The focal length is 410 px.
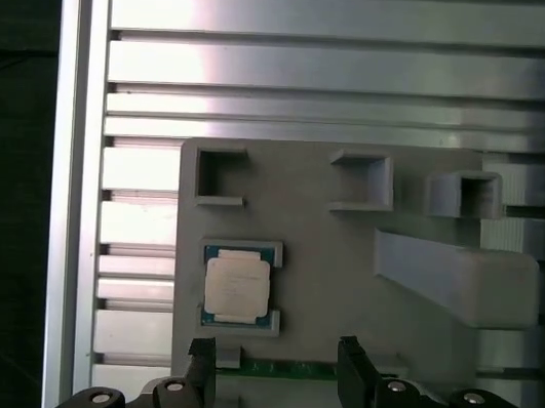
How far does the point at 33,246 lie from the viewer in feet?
3.660

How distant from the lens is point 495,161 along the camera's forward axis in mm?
308

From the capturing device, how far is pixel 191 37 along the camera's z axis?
0.298 m

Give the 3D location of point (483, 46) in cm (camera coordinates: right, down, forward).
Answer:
(15.8, -11.8, 30.8)

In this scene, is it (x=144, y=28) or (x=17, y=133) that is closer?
(x=144, y=28)

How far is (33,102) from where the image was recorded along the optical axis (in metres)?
1.124

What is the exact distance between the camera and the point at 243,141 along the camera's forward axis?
0.294m

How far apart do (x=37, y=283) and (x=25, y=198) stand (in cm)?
24.4

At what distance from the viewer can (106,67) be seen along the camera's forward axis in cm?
29.4

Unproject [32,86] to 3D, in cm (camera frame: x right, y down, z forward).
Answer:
(-69.1, -33.8, 112.4)

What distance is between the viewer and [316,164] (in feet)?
0.968

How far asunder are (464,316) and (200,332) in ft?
0.581

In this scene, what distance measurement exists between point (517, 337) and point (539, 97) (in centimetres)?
17.9

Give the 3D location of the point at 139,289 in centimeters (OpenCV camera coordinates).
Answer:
(-9.8, 6.3, 29.6)

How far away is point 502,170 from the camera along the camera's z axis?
1.010 ft

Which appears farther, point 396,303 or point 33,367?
point 33,367

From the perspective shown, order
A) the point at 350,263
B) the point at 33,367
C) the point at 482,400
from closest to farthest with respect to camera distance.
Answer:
the point at 482,400, the point at 350,263, the point at 33,367

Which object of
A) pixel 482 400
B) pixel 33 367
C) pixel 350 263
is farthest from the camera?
pixel 33 367

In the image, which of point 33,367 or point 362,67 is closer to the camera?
point 362,67

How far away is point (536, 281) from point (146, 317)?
0.794 feet

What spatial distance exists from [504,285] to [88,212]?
262 mm

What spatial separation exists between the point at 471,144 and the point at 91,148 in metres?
0.281

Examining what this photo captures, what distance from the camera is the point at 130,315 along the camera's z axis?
0.295 m
